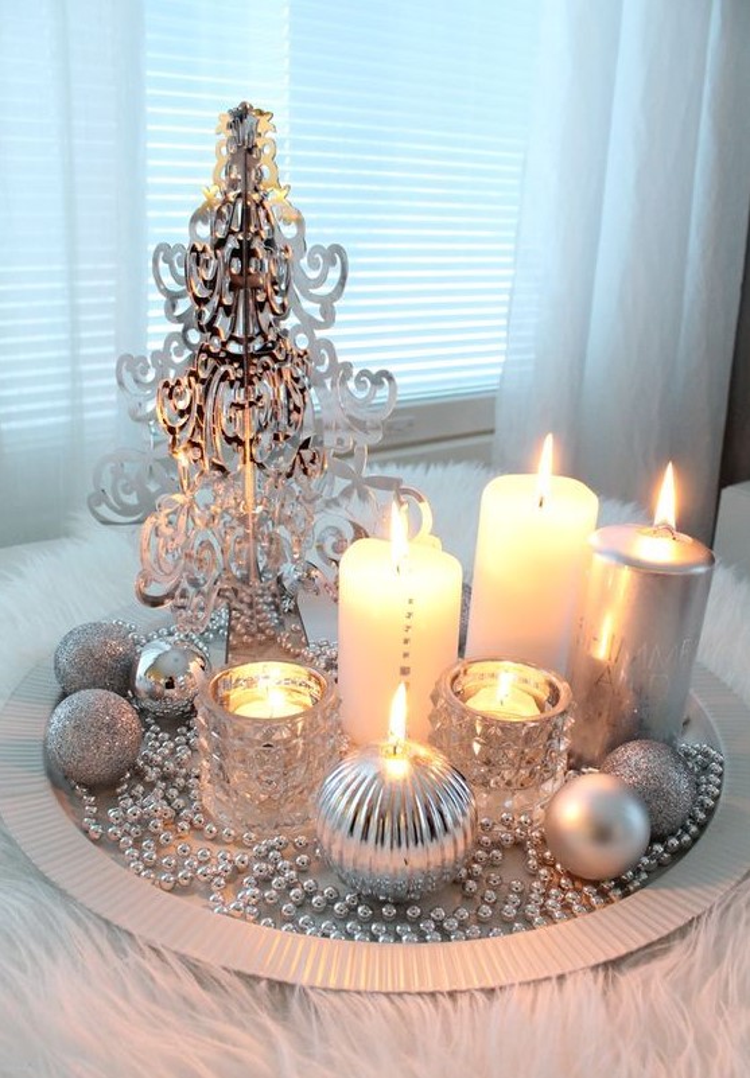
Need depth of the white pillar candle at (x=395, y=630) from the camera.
784 millimeters

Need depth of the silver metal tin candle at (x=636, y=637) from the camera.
772 millimeters

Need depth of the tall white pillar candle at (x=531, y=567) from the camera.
815 millimeters

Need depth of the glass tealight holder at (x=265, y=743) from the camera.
723 millimeters

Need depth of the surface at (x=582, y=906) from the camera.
704 millimeters

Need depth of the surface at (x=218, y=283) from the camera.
816 millimeters

